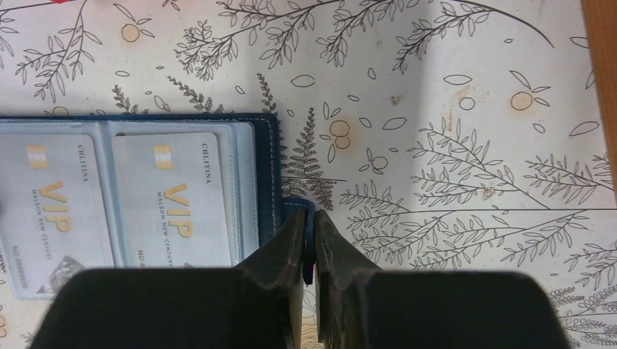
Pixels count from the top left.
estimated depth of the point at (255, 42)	14.0 centimetres
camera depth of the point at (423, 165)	14.5 centimetres
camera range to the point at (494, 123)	13.8 centimetres
